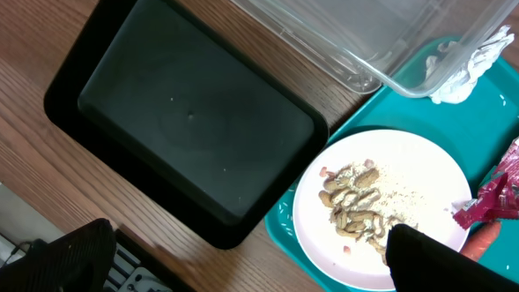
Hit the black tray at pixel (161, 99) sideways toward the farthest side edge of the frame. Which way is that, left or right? Right.
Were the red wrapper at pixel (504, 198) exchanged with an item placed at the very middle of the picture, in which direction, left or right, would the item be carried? Right.
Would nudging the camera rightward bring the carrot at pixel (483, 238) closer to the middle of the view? Yes.
